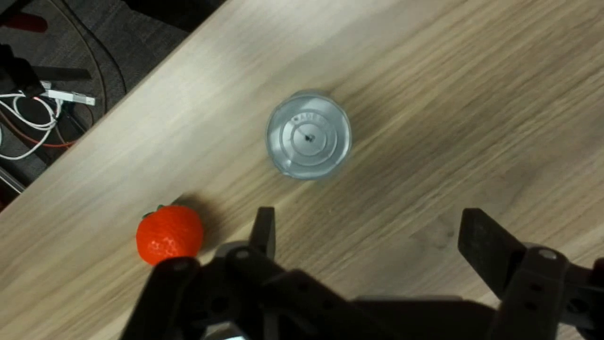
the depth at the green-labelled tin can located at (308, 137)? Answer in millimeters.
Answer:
177 millimetres.
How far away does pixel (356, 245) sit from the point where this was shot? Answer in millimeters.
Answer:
263 millimetres.
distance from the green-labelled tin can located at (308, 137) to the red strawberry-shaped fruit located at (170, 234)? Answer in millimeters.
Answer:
113 millimetres.
